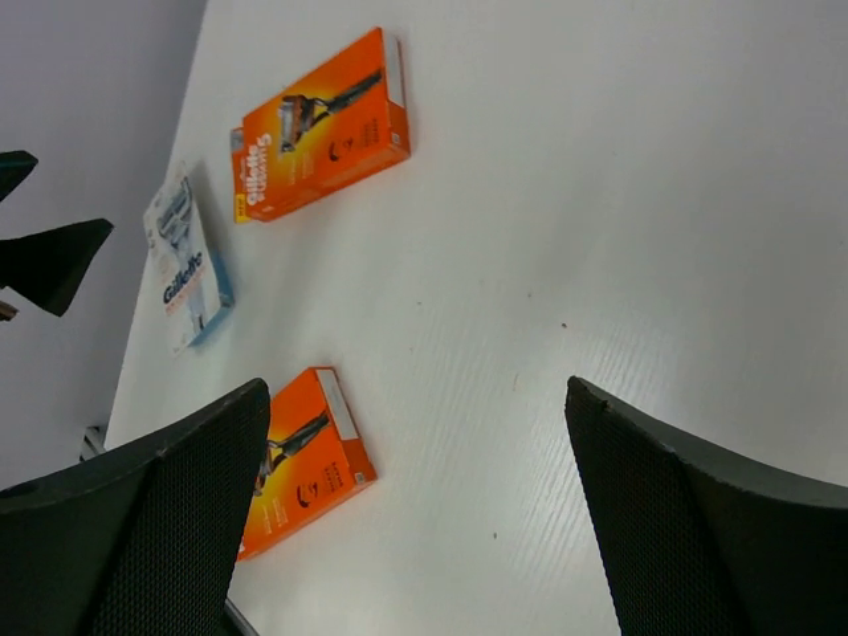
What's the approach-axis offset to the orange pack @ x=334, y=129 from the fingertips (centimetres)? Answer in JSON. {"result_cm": 29.9}
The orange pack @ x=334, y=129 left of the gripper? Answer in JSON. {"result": true}
